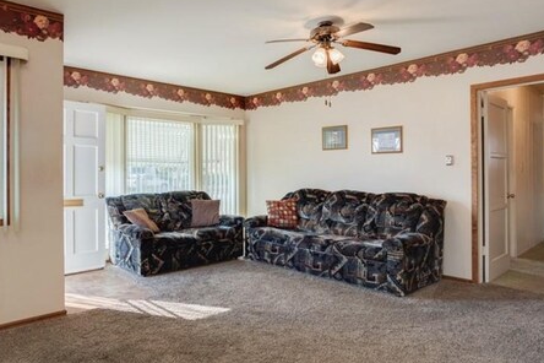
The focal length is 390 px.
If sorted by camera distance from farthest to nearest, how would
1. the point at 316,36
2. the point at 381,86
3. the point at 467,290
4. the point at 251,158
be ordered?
the point at 251,158 > the point at 381,86 > the point at 467,290 > the point at 316,36

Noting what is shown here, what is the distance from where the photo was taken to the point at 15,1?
2755 millimetres

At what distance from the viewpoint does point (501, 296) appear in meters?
4.02

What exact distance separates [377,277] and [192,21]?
2972 mm

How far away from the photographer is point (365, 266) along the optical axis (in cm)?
409

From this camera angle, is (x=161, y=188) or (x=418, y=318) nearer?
(x=418, y=318)

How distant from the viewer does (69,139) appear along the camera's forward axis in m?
4.37

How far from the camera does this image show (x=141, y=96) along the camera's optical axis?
17.4 feet

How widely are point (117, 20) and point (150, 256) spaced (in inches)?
99.8

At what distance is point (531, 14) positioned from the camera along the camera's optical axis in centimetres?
352

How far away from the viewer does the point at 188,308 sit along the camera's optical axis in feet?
11.2

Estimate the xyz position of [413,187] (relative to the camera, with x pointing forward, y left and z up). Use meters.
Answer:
(4.90, -1.66, -0.06)

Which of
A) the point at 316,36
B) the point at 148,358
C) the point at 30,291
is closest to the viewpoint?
the point at 148,358

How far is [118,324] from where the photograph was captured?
297 cm

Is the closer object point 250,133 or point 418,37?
point 418,37

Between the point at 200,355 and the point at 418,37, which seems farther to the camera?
the point at 418,37

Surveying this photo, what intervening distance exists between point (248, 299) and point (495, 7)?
3.20 metres

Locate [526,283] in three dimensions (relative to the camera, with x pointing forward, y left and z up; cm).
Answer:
(450, -265, -108)

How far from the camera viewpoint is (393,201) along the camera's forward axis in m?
4.71

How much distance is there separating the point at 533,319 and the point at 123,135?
474cm

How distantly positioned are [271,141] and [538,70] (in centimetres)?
346

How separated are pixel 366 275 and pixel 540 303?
4.83 feet

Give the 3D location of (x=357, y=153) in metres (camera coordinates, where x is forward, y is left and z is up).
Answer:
(5.37, -1.10, 0.37)
